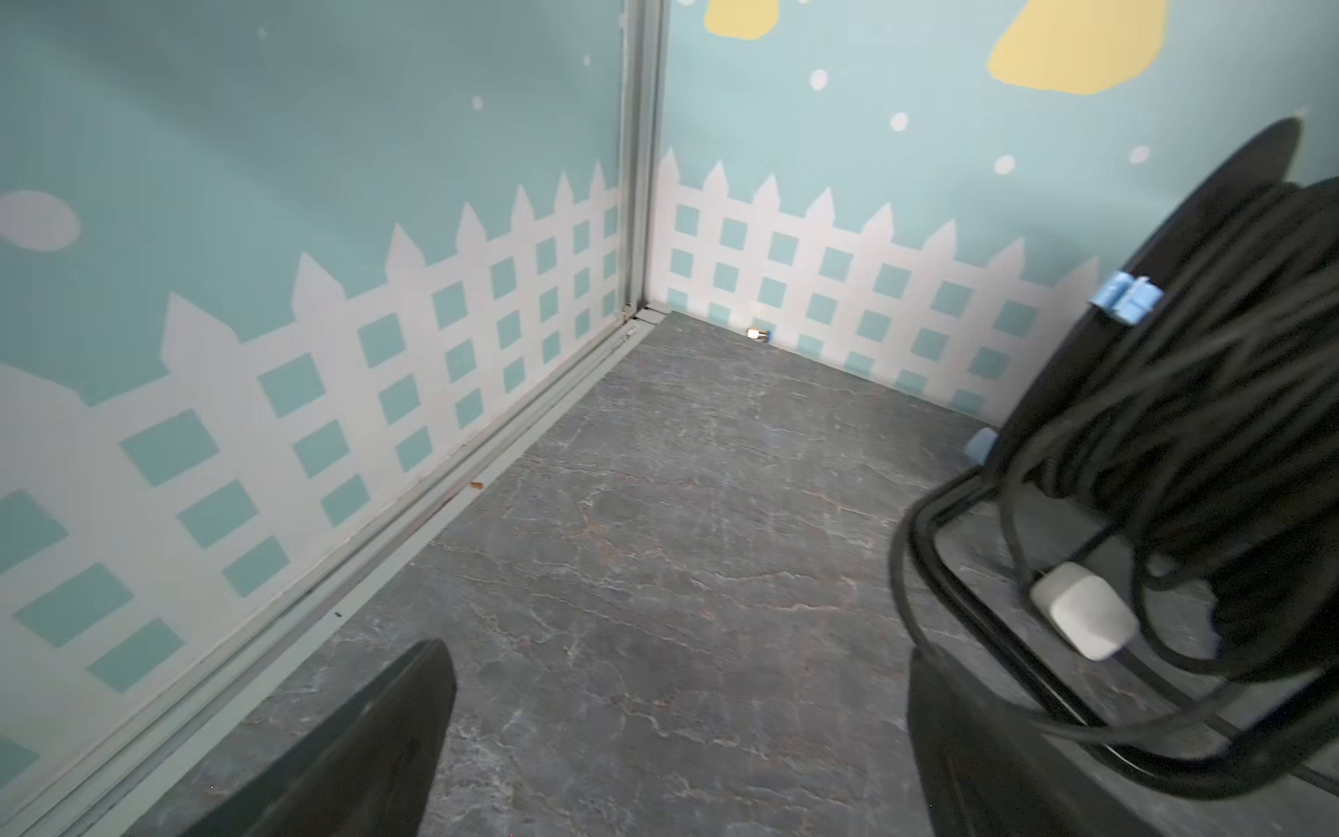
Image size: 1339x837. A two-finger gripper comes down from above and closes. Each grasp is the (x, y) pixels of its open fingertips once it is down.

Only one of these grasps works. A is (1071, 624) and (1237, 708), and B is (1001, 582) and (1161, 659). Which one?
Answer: B

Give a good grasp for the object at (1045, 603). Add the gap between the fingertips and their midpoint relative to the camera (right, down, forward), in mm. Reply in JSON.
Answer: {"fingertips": [[1006, 583], [1155, 654]], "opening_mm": 84, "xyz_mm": [256, 125, 296]}

